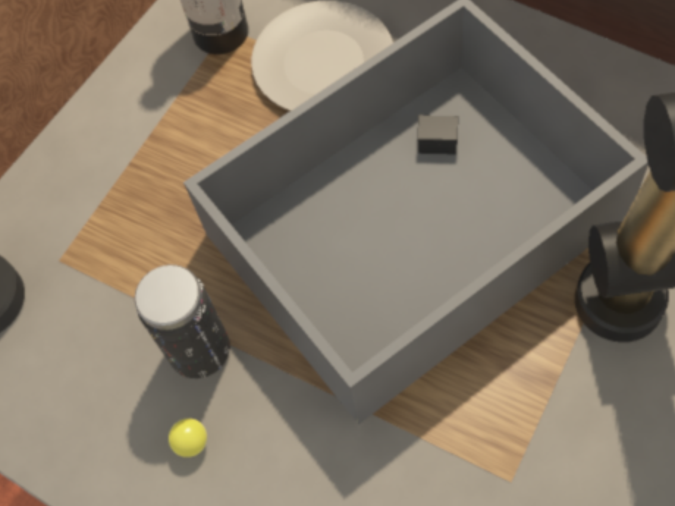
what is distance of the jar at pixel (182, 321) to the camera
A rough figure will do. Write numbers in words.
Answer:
ninety-five centimetres
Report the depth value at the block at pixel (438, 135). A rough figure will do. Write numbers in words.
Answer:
one hundred sixteen centimetres
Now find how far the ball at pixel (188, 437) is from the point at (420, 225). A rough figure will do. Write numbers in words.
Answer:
thirty-six centimetres
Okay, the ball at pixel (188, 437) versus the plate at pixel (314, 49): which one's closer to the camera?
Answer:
the ball
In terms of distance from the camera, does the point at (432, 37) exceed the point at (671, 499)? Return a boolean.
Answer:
true
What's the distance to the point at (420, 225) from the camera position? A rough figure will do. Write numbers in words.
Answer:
one hundred fourteen centimetres
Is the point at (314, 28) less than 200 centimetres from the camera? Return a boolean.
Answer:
true
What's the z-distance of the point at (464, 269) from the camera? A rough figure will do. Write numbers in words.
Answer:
one hundred eleven centimetres
